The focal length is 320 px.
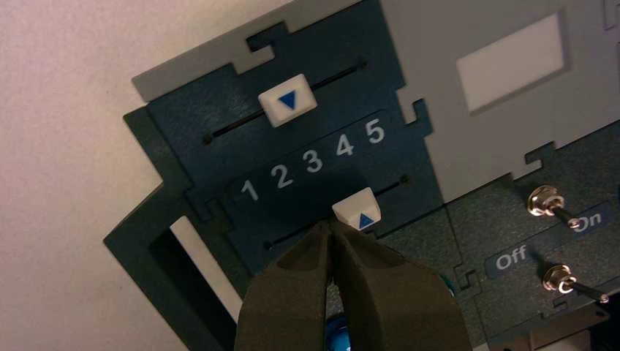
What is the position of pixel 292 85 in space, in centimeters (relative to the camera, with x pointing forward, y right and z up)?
(11.5, -0.6, 3.4)

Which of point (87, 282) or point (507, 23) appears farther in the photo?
point (87, 282)

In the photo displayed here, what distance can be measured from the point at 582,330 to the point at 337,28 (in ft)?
1.831

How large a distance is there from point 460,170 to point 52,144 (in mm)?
240

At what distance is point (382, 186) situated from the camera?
14.6cm

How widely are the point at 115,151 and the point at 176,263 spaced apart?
0.336 ft

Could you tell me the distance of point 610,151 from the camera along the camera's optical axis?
0.160 meters

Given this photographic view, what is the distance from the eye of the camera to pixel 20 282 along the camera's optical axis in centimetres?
22.2

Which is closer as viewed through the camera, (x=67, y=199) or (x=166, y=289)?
(x=166, y=289)

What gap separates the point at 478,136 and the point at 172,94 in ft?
0.440

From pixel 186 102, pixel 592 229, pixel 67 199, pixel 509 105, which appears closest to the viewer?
pixel 186 102

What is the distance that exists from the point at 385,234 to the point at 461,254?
4.6cm

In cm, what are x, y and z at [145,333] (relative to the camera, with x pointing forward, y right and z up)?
(25.0, -13.1, -12.3)

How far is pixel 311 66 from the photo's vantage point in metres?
0.126

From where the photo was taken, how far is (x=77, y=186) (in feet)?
0.683

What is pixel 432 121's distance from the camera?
0.141m

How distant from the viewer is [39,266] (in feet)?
0.724

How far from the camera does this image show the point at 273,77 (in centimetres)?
12.5

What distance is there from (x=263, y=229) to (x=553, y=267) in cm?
16.4

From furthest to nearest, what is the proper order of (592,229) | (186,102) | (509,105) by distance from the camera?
(592,229)
(509,105)
(186,102)

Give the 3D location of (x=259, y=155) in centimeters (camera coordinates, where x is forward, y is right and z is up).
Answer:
(13.3, -2.1, 1.0)

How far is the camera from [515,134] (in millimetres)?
149

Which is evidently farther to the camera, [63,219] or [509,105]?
[63,219]
